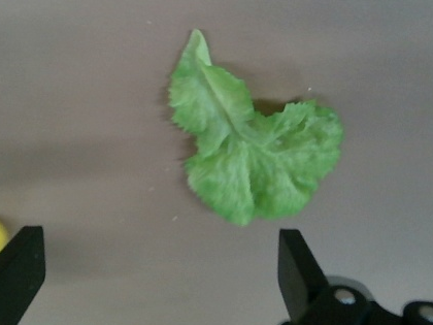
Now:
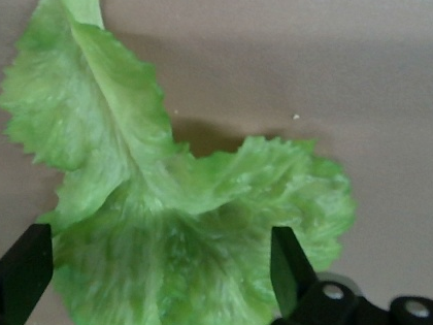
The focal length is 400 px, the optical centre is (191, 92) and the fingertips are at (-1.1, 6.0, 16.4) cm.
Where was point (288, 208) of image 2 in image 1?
[308, 135]
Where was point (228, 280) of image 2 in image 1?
[285, 176]
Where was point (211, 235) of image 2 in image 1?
[273, 155]
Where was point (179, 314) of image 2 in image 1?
[261, 199]
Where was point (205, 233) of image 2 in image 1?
[270, 154]
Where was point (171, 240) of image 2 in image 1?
[253, 161]
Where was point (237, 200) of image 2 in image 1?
[283, 135]
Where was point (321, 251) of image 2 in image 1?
[329, 154]
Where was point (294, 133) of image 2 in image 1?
[308, 97]
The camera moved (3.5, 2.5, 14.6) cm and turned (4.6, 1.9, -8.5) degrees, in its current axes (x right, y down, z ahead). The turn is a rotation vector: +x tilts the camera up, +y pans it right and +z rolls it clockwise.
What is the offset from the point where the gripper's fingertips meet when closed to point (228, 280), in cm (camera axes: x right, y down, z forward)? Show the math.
Match in image 1: (285, 176)
Lens distortion: small
Without the rotation = (285, 176) rotated by (-4.6, -1.9, 8.5) degrees = (257, 222)
Parallax in y = 222 - 280 = -58 px
Pixels from centre = 222 - 92 = 130 px
Depth = (focal length × move down - pixels from centre × move ahead) / parallax = (400 × 2.5 - 130 × 14.6) / (-58) = (1000 - 1898) / (-58) = -898 / (-58) = 15.5 cm
Right of the camera = (x - centre x) × depth / focal length = (228 - 191) × 15.5 / 400 = 1.4 cm
Down from the camera = (y - centre y) × depth / focal length = (280 - 92) × 15.5 / 400 = 7.3 cm
From the fingertips = (right, down, depth) - fingertips = (1.4, 7.3, 15.5) - (-1.1, 6.0, 16.4) = (2.5, 1.3, -0.9) cm
Between the fingers? maybe
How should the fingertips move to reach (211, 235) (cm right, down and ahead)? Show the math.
Match in image 1: (273, 155)
Lens distortion: small
Without the rotation = (273, 155) rotated by (-4.6, -1.9, 8.5) degrees = (248, 198)
Parallax in x = 248 - 211 = 37 px
Pixels from centre = 248 - 191 = 57 px
Depth = (focal length × move right - pixels from centre × move ahead) / parallax = (400 × 3.5 - 57 × 14.6) / 37 = (1400 - 832.2) / 37 = 567.8 / 37 = 15.3 cm
Right of the camera = (x - centre x) × depth / focal length = (211 - 191) × 15.3 / 400 = 0.8 cm
Down from the camera = (y - centre y) × depth / focal length = (235 - 92) × 15.3 / 400 = 5.5 cm
From the fingertips = (right, down, depth) - fingertips = (0.8, 5.5, 15.3) - (-1.1, 6.0, 16.4) = (1.9, -0.5, -1.1) cm
Between the fingers? yes
